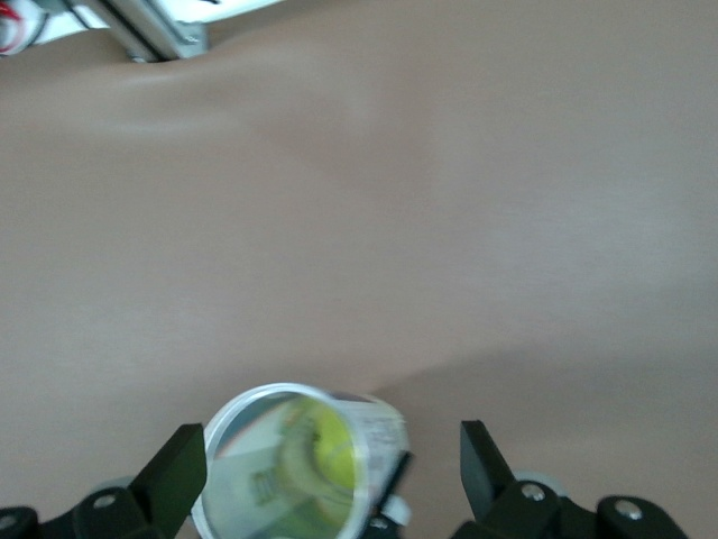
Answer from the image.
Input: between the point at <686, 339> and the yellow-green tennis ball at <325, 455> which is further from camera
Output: The point at <686, 339>.
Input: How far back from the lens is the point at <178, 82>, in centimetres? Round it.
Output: 43 centimetres.
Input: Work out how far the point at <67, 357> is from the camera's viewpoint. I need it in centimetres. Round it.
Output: 42 centimetres.
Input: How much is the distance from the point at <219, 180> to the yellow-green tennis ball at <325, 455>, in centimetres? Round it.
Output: 28 centimetres.
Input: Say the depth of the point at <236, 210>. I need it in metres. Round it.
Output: 0.41 metres.
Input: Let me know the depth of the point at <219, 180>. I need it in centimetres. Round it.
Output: 42 centimetres.
